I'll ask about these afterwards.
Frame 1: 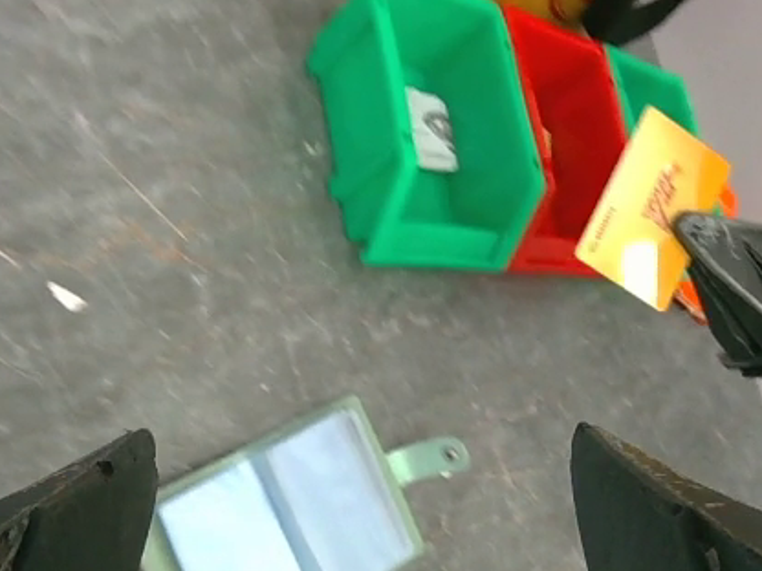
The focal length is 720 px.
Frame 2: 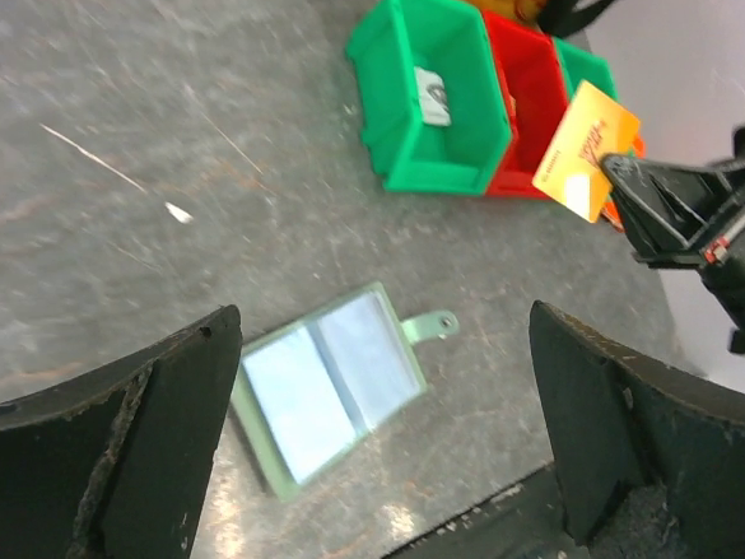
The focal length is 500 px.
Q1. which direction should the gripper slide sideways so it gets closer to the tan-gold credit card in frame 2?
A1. right

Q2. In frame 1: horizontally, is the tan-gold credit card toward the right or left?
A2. right

